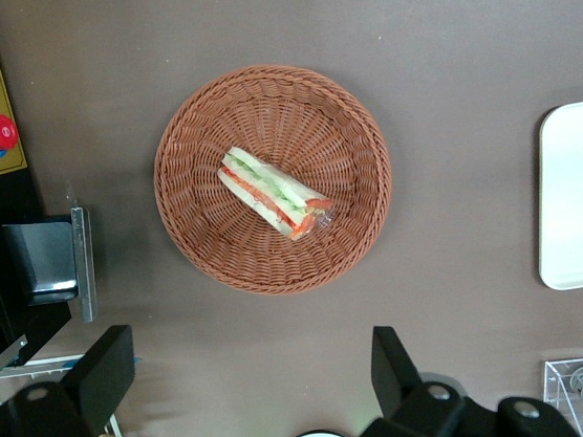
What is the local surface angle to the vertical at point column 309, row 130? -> 86 degrees
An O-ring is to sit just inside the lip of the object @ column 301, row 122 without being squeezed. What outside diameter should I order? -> 273 millimeters
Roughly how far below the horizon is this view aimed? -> 70 degrees
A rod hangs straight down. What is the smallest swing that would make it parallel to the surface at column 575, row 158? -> 89 degrees
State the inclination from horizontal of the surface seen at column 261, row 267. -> 52 degrees
